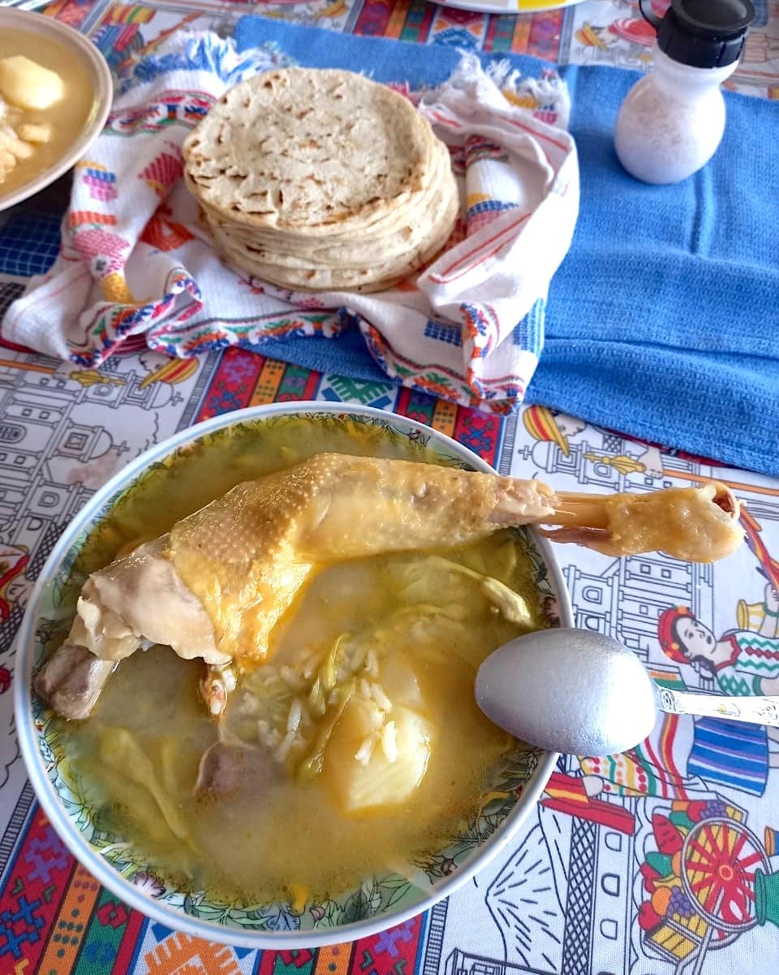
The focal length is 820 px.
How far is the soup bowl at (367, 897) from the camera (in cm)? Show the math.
Endpoints: (20, 622), (574, 619)
Physical span ≈ 17.8 cm
Span in pixels = √((574 − 20)² + (622 − 619)²) = 554 px
Depth = focal length × physical span / span in pixels = 820 × 17.8 / 554 = 26.3 cm
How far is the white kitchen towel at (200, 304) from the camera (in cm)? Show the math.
Endpoints: (72, 182), (574, 236)
Physical span ≈ 27.0 cm
Span in pixels = √((574 − 72)² + (236 − 182)²) = 505 px
Depth = focal length × physical span / span in pixels = 820 × 27.0 / 505 = 43.8 cm
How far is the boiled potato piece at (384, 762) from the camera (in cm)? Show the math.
Endpoints: (355, 696), (355, 813)
Physical span ≈ 4.0 cm
Span in pixels = 813 − 696 = 117 px
Depth = focal length × physical span / span in pixels = 820 × 4.0 / 117 = 28.0 cm
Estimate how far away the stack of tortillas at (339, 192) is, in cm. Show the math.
Endpoints: (186, 178), (457, 180)
Physical span ≈ 14.0 cm
Span in pixels = √((457 − 186)² + (180 − 178)²) = 271 px
Depth = focal length × physical span / span in pixels = 820 × 14.0 / 271 = 42.4 cm
